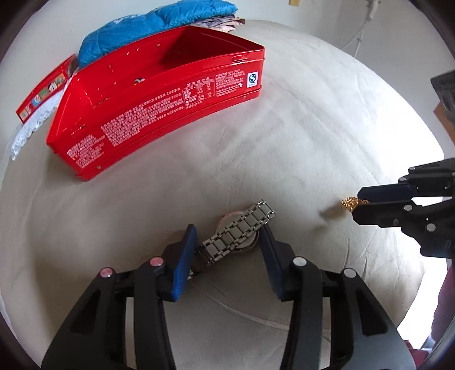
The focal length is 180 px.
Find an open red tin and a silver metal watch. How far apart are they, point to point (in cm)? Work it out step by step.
Open red tin: at (159, 94), depth ≈ 12.9 cm
Silver metal watch: at (235, 232), depth ≈ 12.0 cm
Difference across the image ≈ 13.0 cm
Depth difference = 12.9 - 12.0 = 0.9 cm
Total distance = √(difference across the image² + depth difference²) = √(13.0² + 0.9²) = 13.0 cm
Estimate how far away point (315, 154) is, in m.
0.160
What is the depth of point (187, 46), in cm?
26.3
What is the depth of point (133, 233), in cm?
12.4
